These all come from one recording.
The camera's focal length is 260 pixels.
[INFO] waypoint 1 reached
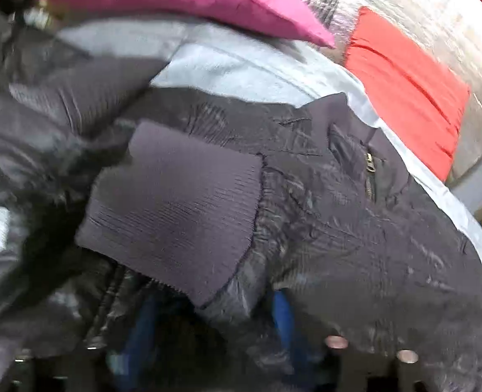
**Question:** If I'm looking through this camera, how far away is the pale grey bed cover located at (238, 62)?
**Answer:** ~11.8 inches

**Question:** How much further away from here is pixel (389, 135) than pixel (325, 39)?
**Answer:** ~5.8 inches

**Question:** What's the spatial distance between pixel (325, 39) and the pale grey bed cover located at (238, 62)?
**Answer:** ~4.8 inches

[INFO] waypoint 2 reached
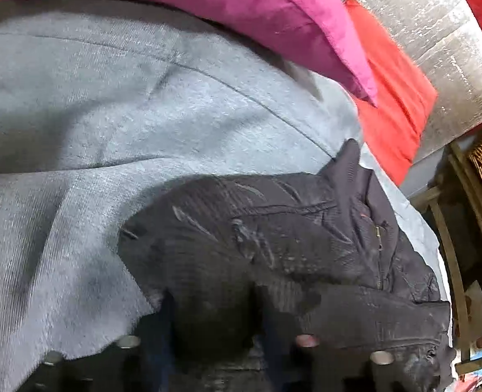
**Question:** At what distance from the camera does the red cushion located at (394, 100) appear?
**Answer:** ~20.2 inches

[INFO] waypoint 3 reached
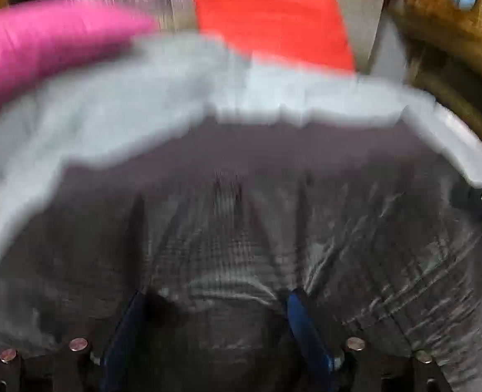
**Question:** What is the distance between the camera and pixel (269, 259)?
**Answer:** ~5.2 inches

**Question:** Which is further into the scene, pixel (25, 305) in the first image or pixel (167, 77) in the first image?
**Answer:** pixel (167, 77) in the first image

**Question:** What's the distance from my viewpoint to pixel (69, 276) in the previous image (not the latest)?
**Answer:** ~4.1 inches

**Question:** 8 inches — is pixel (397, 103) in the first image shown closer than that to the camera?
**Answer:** no

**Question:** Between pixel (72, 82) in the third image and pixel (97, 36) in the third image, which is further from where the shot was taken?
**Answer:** pixel (72, 82) in the third image

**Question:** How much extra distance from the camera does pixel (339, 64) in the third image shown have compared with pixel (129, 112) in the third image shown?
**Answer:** ~9.9 inches

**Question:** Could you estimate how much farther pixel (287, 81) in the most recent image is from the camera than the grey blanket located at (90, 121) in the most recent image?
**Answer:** ~5.0 inches

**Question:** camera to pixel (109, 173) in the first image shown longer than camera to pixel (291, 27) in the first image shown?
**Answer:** no

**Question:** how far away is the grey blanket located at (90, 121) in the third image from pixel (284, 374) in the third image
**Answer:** ~11.5 inches

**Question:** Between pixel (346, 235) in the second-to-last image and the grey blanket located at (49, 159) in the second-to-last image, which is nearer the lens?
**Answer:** the grey blanket located at (49, 159) in the second-to-last image

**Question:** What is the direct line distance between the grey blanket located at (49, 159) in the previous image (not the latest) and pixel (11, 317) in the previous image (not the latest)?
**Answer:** ~4.0 inches

